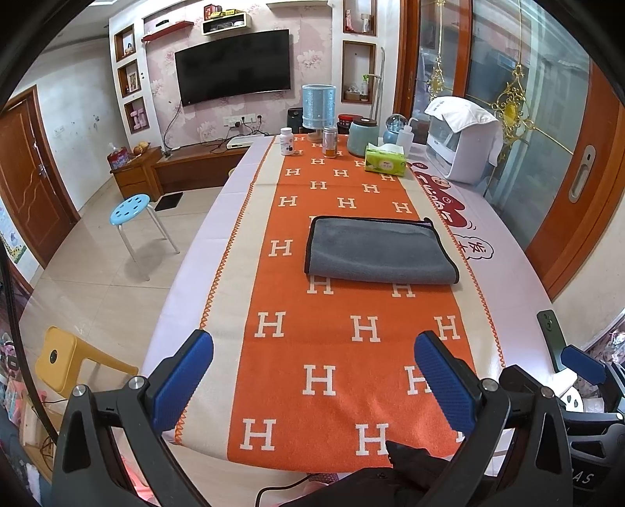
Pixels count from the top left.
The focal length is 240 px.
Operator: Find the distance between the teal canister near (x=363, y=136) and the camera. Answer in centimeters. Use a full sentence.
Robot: In this image, the depth of the teal canister near (x=363, y=136) is roughly 74.9 centimeters.
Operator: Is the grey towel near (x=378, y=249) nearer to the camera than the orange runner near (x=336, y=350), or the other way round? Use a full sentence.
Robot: In the depth comparison of the orange runner near (x=336, y=350) and the grey towel near (x=378, y=249), the closer one is the orange runner.
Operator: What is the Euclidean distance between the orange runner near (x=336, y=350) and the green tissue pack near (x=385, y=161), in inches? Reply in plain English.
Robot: Straight-line distance, the orange runner near (x=336, y=350) to the green tissue pack near (x=385, y=161): 23.8 inches.
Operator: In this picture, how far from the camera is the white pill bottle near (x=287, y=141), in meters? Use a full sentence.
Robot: The white pill bottle near (x=287, y=141) appears at a camera distance of 0.779 meters.
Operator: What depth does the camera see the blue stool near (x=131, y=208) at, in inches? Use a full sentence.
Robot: The blue stool near (x=131, y=208) lies at roughly 45.4 inches from the camera.
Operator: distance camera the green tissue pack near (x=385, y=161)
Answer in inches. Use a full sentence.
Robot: From the viewpoint of this photo, the green tissue pack near (x=385, y=161) is 27.0 inches away.
